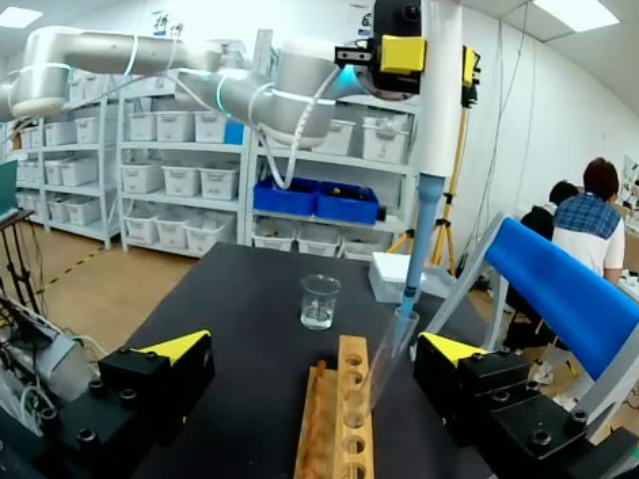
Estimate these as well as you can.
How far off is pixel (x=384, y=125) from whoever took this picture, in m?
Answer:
1.67
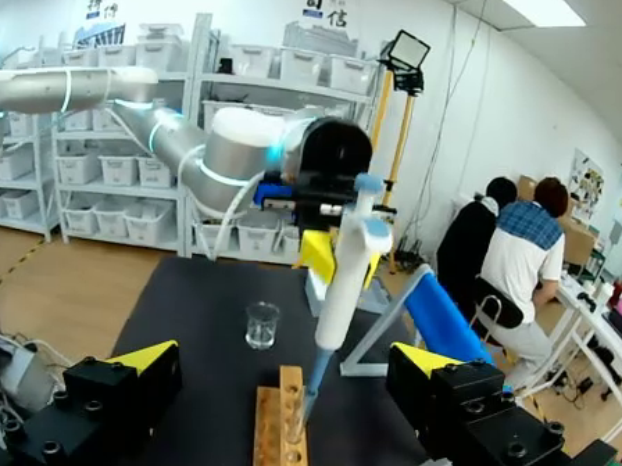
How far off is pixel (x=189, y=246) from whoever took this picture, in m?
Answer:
2.07
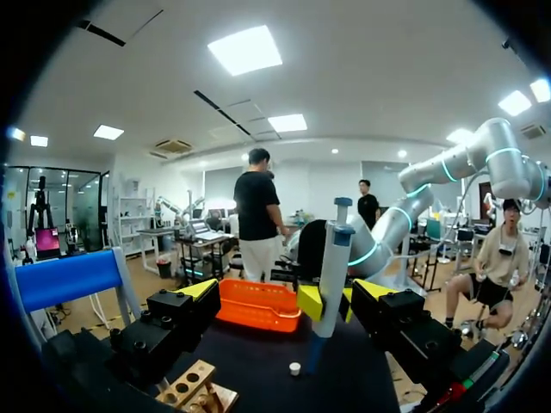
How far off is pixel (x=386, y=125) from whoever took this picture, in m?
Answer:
2.74
